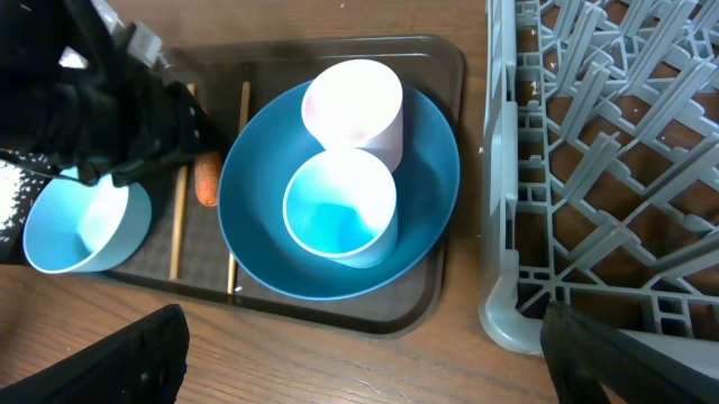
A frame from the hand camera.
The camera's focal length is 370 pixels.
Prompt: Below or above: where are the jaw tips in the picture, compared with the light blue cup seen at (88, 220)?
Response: In the picture, the jaw tips are below the light blue cup seen at (88, 220).

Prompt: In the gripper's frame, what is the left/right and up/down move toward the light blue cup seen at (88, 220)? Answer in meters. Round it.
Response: Move the gripper 0.29 m left and 0.11 m down.

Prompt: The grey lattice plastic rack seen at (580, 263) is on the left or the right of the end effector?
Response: Right, that's it.

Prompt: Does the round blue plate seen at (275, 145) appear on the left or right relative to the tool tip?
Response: Confirmed: left.

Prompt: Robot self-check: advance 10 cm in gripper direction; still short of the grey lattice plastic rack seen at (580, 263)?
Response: Yes

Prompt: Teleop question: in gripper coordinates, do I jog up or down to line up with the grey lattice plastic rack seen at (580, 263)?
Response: Go down.

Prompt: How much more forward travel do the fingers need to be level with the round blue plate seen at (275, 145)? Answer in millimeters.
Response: Close to 264 mm.

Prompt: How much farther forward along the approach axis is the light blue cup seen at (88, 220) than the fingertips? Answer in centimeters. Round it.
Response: Something like 28 cm.

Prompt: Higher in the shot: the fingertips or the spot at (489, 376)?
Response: The fingertips are higher in the shot.

